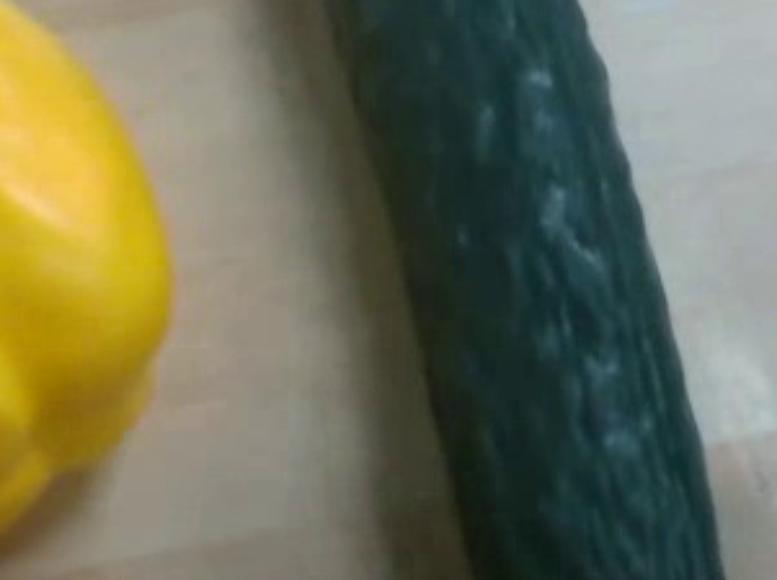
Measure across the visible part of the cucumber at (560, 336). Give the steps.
Real size ≈ 3.6 cm
Opposite edges: (427, 371), (667, 309)
Size in pixels = √((667 - 427)² + (371 - 309)²) = 248 px
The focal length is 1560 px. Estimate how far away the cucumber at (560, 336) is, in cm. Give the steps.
Distance from the camera = focal length · real size / size in pixels = 1560 · 3.6 / 248 = 22.6 cm
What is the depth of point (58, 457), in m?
0.22
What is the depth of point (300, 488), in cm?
24.9
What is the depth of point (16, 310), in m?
0.20
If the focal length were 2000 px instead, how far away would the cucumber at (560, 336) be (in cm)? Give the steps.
Distance from the camera = focal length · real size / size in pixels = 2000 · 3.6 / 248 = 29.0 cm
